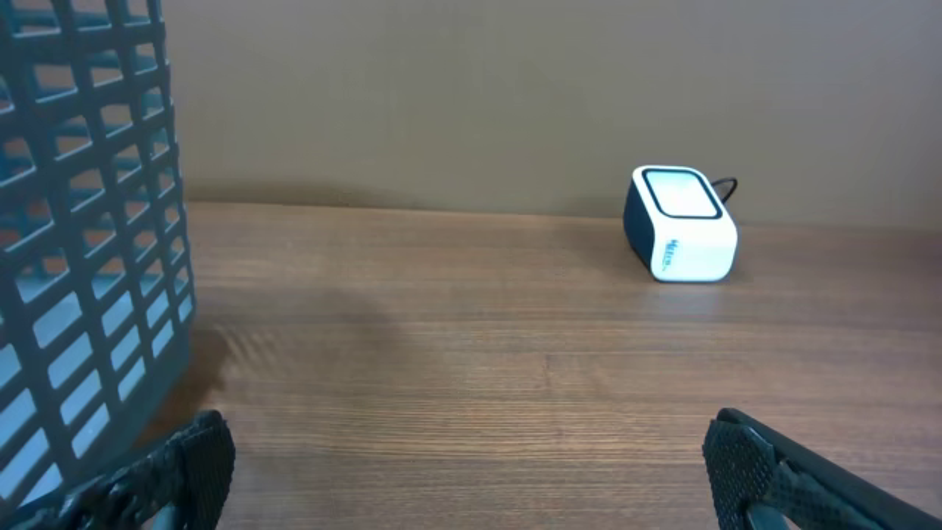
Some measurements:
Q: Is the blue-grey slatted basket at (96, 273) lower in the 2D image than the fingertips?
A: no
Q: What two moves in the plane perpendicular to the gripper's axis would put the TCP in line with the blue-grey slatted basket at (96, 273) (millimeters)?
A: 177 left, 28 down
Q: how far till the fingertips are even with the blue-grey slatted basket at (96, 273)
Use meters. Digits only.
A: 0.127
